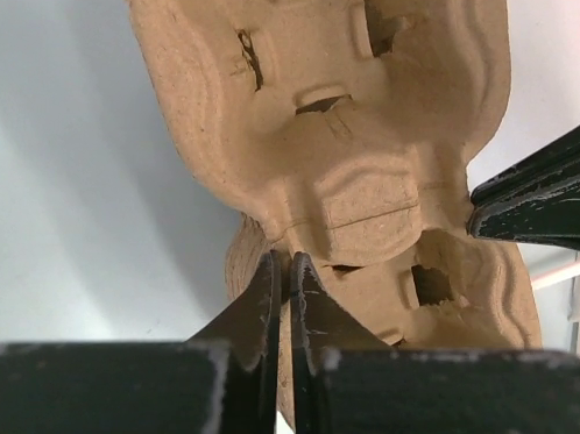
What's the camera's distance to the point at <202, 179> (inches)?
It's about 5.3 inches away.

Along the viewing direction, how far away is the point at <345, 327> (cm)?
It's roughly 8.7 centimeters from the lens.

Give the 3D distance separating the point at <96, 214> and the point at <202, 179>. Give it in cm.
It comes to 12.0 centimeters.

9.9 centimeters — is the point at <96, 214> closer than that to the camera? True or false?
false

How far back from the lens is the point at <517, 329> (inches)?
Its depth is about 6.9 inches.

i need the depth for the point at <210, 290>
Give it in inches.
Depth: 10.0 inches.

